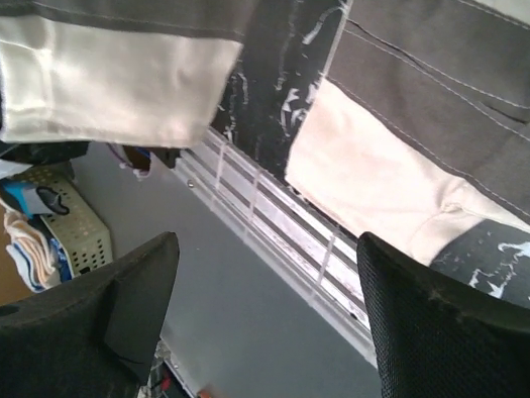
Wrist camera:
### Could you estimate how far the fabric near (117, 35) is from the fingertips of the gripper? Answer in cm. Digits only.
12.4

